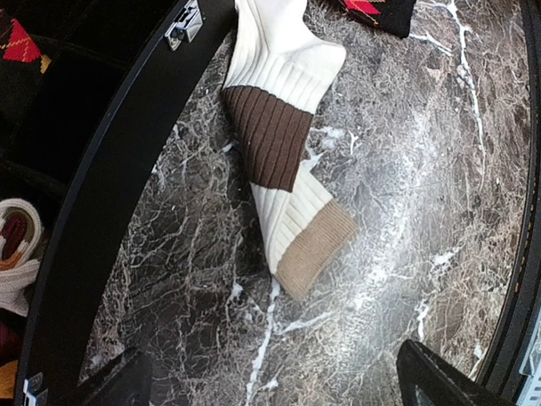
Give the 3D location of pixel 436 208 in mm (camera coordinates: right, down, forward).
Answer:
(124, 4, 206)

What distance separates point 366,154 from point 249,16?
0.137m

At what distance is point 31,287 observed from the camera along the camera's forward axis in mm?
120

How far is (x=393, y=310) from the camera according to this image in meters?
0.195

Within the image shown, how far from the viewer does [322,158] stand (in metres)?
0.205

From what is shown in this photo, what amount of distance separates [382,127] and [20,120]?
247mm

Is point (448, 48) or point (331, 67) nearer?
point (331, 67)

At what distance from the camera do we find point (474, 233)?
8.08 inches

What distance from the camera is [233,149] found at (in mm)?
203

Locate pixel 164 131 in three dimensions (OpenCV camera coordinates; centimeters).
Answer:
(-6.9, -4.7, 18.8)

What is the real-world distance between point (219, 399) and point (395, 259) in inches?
6.20

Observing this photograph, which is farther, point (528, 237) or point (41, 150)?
point (528, 237)

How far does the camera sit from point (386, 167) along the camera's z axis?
0.680ft

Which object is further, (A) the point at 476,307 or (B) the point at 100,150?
(A) the point at 476,307

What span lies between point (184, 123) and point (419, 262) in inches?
7.64

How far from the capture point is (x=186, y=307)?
0.187 meters

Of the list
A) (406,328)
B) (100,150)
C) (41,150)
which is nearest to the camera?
(100,150)

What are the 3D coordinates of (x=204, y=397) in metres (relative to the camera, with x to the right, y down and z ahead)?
(-0.046, 0.135, 0.180)

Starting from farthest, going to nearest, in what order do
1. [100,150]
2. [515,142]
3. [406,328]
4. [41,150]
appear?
[515,142] → [406,328] → [41,150] → [100,150]

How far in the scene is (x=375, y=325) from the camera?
0.632ft

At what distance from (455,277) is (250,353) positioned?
0.161 metres

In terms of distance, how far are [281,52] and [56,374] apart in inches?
10.38

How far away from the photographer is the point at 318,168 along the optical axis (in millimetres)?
204
